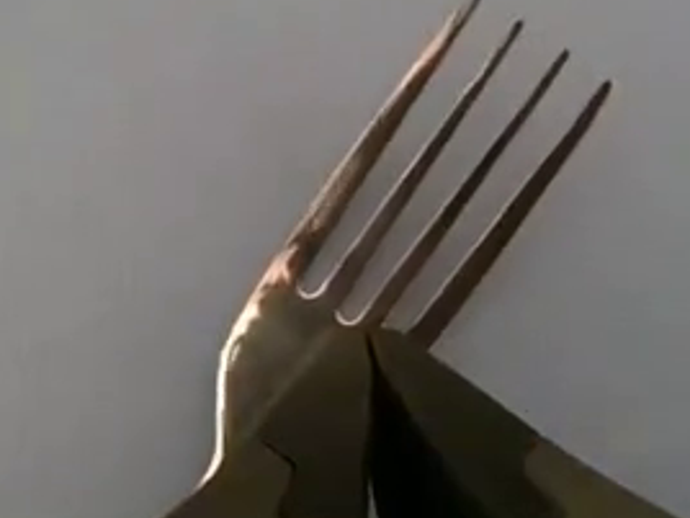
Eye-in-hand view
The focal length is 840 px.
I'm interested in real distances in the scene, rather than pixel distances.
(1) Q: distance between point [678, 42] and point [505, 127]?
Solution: Best guess: 2.4 cm.
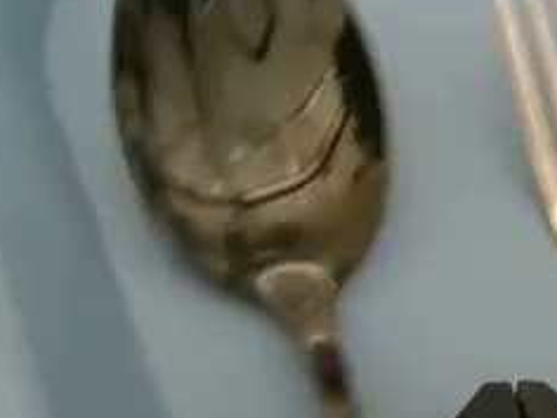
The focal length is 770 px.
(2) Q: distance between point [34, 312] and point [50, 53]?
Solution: Best guess: 5.8 cm.
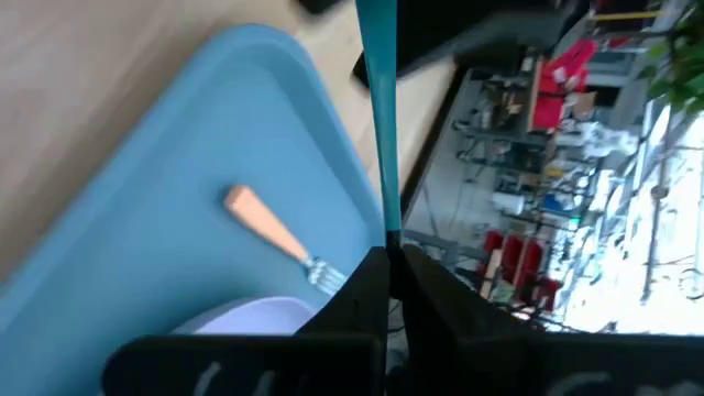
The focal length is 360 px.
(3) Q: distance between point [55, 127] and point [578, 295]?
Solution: Best guess: 381.5 cm.
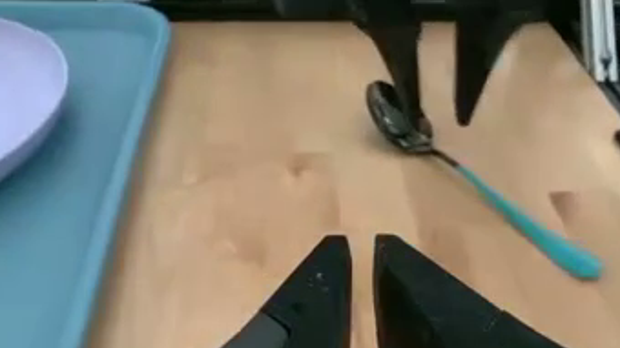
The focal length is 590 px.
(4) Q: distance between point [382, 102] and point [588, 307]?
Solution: Best guess: 19.2 cm.
